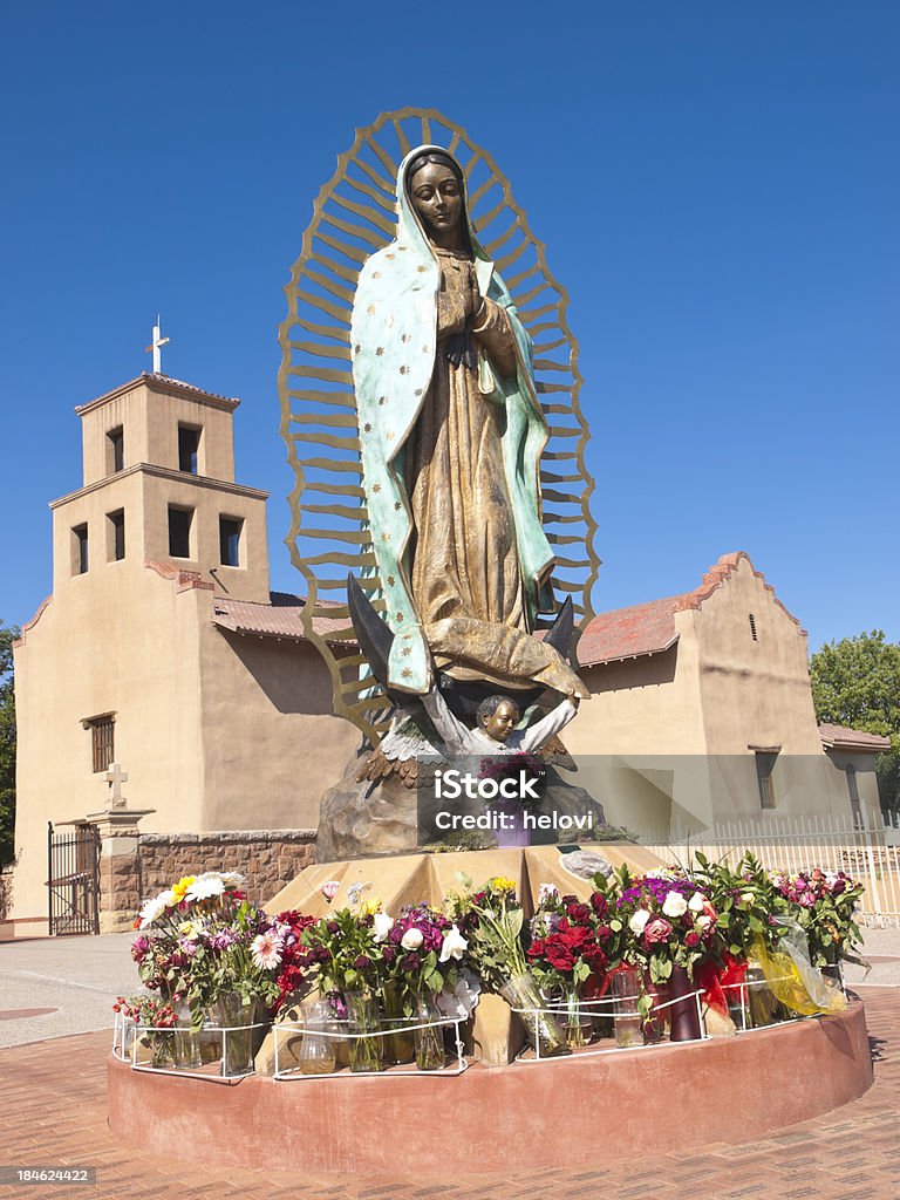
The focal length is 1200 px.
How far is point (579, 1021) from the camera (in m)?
5.750
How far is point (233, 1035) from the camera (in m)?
5.621
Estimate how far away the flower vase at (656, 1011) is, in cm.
562.9
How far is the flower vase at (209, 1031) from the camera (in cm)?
588.3
